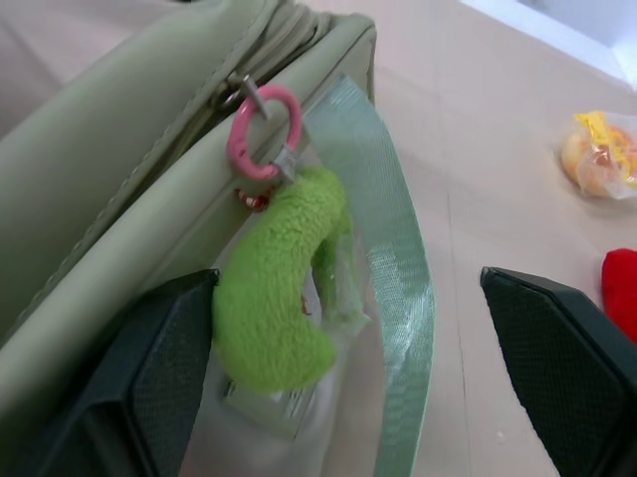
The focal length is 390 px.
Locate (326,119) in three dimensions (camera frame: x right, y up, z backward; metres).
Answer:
(0.004, 0.034, -0.111)

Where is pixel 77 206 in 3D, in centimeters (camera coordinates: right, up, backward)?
(-5.1, 0.7, -8.4)

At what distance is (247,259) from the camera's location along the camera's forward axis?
8.9 centimetres

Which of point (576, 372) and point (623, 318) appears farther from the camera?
point (623, 318)

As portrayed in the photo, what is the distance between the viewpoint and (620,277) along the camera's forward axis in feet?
1.023

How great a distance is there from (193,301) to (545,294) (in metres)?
0.070

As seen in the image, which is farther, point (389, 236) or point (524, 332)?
point (389, 236)

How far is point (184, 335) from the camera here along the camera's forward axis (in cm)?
7.5

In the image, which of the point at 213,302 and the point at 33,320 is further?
the point at 213,302

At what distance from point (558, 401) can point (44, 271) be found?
0.104 m

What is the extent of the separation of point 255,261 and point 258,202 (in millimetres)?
18

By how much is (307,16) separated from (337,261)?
7.3cm

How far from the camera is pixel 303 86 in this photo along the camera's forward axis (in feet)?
0.333

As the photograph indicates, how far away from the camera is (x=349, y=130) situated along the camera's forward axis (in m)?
0.118

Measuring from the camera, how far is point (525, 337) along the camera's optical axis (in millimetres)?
82

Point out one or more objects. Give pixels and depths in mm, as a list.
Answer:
- pink clasp (263, 134): 91 mm
- green plush keychain (280, 299): 88 mm

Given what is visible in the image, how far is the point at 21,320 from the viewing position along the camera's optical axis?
0.079 metres

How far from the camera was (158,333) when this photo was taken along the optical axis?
6.6 cm
